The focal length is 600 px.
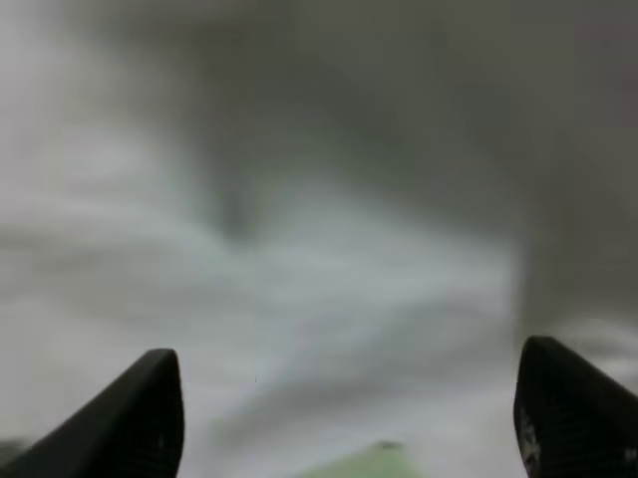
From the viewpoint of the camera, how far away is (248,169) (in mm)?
156

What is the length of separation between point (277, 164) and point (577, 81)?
0.246 feet

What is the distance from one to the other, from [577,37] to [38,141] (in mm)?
133

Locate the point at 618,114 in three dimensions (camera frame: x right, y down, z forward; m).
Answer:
(0.072, -0.030, 0.148)

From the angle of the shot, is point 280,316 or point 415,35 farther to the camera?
point 280,316

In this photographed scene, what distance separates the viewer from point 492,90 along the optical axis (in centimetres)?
14.6

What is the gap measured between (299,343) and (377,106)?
0.08 metres

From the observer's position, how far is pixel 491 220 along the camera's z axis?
0.16 metres

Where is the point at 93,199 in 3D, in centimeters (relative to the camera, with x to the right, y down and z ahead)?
(-6.0, -1.0, 16.3)

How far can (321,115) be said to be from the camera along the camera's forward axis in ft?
0.48

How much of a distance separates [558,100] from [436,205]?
39 millimetres

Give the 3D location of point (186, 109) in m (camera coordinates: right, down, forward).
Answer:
(-0.032, -0.031, 0.149)

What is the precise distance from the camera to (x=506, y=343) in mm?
180

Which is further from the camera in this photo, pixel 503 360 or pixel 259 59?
pixel 503 360

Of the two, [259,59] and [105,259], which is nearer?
[259,59]

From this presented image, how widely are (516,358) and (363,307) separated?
4.9 centimetres

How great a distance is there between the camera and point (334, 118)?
149 millimetres

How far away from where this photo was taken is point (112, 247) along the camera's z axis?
17.1 centimetres

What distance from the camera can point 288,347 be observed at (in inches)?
7.31

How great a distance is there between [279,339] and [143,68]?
0.285 ft

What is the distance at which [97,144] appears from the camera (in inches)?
6.11
